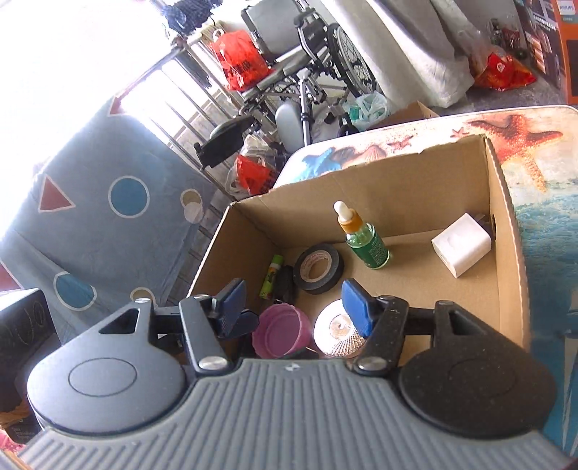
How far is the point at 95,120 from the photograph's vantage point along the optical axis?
1.019m

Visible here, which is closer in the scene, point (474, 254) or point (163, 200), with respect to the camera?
point (474, 254)

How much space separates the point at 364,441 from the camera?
34 millimetres

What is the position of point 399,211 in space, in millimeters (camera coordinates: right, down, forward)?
(110, -11, 265)

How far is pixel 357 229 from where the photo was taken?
26.0 cm

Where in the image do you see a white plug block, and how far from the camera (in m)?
[461, 244], 0.223 m

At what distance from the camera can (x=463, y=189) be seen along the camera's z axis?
214mm

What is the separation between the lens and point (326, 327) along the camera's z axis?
0.243 metres

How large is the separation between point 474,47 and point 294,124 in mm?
944

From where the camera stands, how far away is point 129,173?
116.4 centimetres

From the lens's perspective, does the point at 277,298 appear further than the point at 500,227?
Yes

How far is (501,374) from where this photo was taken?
0.042m

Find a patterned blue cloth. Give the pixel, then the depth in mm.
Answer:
[108, 203], 1076 mm

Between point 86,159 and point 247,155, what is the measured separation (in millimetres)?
846

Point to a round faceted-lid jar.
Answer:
(334, 331)

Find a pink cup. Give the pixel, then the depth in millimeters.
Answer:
(282, 329), 314 millimeters

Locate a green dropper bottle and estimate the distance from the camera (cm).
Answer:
(365,240), 26.6 cm

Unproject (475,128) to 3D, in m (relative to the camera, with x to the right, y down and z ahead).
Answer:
(0.272, -0.139, 0.320)

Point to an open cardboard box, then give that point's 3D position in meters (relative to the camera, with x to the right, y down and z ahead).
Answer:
[415, 170], at (0.108, -0.045, 0.219)

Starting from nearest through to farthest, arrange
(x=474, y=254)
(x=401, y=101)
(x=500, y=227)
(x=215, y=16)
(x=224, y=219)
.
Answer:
1. (x=500, y=227)
2. (x=474, y=254)
3. (x=224, y=219)
4. (x=401, y=101)
5. (x=215, y=16)

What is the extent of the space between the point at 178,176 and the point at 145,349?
1.473 meters

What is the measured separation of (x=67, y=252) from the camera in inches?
35.27

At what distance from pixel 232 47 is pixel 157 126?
60.4 cm
